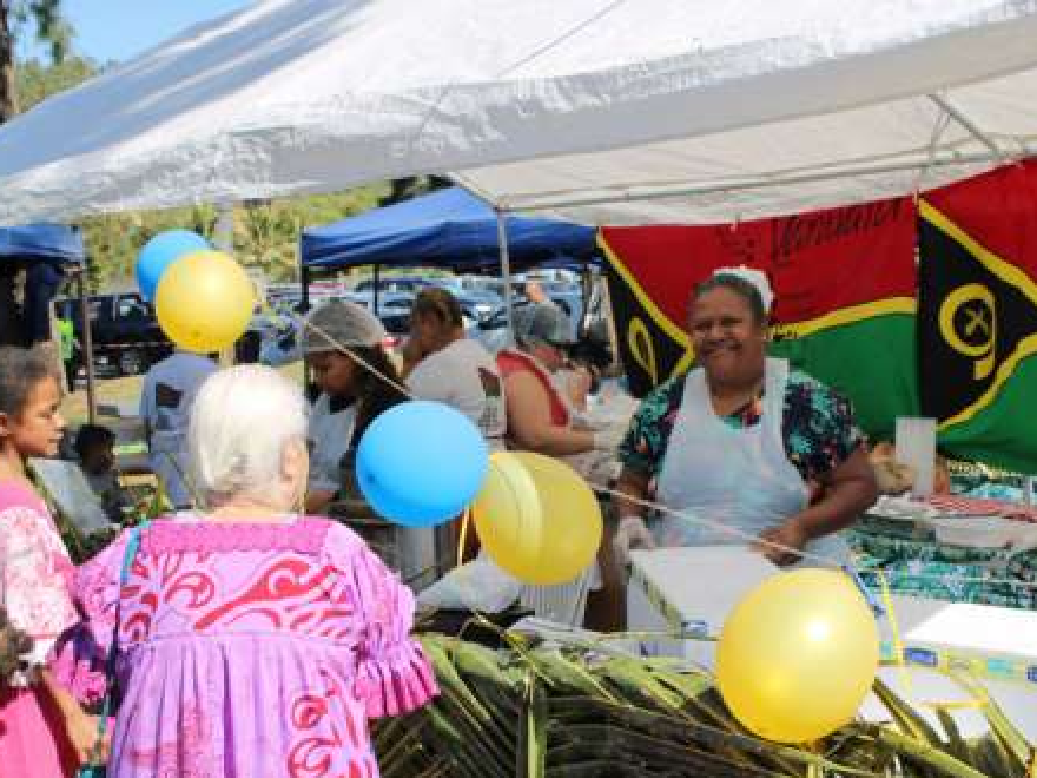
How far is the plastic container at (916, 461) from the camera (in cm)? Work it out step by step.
Edges: (915, 416), (915, 496)
Real span ≈ 30.9 cm
Span in the image = 496 − 416 = 80 px
Focal length ≈ 1370 px
Depth = focal length × real span ÷ span in the image = 1370 × 30.9 ÷ 80 = 529.2 cm
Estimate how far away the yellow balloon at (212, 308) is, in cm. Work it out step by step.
Edges: (205, 249), (205, 354)
Real span ≈ 25.1 cm
Span in the image = 354 − 249 = 105 px
Depth = focal length × real span ÷ span in the image = 1370 × 25.1 ÷ 105 = 327.5 cm
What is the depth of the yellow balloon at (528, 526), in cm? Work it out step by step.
Edges: (536, 453), (536, 585)
Real span ≈ 26.8 cm
Span in the image = 585 − 453 = 132 px
Depth = focal length × real span ÷ span in the image = 1370 × 26.8 ÷ 132 = 278.2 cm
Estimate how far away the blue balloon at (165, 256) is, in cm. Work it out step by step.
Edges: (140, 295), (203, 235)
Real span ≈ 24.4 cm
Span in the image = √((203 − 140)² + (295 − 235)²) = 87 px
Depth = focal length × real span ÷ span in the image = 1370 × 24.4 ÷ 87 = 384.2 cm
